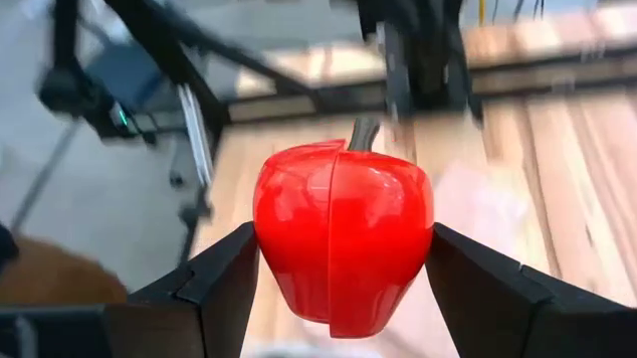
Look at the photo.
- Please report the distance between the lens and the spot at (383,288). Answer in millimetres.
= 86
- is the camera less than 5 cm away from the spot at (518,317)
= No
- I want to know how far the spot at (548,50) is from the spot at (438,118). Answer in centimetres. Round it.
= 20
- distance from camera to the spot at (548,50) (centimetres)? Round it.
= 51
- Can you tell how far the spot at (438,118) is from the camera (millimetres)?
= 508
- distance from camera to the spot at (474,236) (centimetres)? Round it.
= 40
